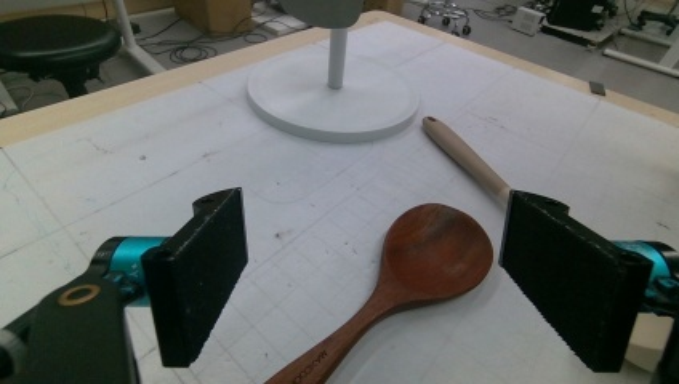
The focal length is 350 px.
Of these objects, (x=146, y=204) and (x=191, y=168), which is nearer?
(x=146, y=204)

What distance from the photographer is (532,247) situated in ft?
0.287

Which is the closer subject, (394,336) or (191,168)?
(394,336)

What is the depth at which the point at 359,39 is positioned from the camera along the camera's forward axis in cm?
57.2

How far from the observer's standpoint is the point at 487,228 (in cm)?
29.2

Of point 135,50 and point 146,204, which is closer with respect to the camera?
point 146,204

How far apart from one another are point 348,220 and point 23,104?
1.698m

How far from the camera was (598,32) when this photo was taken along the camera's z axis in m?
2.671

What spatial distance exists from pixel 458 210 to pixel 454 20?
2746 millimetres

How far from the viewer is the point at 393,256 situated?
244 mm

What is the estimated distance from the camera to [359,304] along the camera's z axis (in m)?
0.231

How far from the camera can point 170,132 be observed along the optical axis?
345mm

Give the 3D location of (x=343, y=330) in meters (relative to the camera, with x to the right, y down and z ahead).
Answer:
(0.002, 0.082, 0.205)

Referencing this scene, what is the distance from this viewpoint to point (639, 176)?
37.1 centimetres

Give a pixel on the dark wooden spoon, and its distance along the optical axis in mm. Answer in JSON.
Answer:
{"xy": [425, 264], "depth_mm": 247}

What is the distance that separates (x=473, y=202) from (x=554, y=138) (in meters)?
0.181

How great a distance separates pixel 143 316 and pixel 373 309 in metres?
0.142

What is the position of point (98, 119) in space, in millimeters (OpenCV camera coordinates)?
(-245, -74, 351)
